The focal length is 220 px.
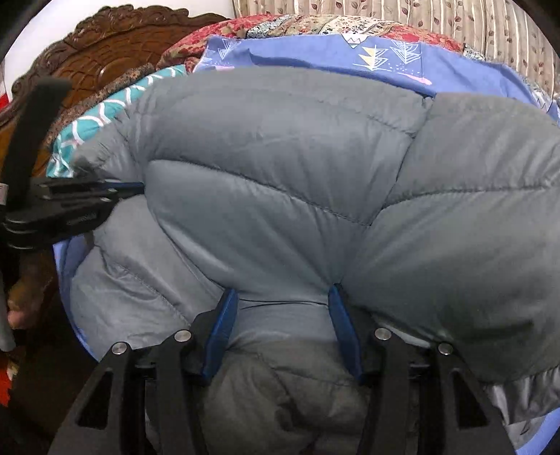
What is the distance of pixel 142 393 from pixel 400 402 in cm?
8.3

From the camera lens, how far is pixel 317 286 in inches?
4.73

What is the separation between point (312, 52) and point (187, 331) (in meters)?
0.654

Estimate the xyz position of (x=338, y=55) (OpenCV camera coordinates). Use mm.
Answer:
(147, -445, 431)

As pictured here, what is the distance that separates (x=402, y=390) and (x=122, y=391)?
86 mm

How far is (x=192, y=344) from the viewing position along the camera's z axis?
0.228 ft

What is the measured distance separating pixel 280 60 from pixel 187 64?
392 mm

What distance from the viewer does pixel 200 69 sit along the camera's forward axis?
0.586 m

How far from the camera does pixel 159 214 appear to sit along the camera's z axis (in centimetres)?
14.1

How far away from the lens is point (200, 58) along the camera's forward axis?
0.603 metres

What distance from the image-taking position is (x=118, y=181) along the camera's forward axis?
164 mm

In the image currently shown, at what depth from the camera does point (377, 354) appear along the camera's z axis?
63 mm

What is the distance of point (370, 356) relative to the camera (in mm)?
63

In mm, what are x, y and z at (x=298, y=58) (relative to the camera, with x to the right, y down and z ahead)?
(47, -442, 455)

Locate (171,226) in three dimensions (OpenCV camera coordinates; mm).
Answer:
(-74, -1, 139)

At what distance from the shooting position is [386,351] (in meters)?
0.062
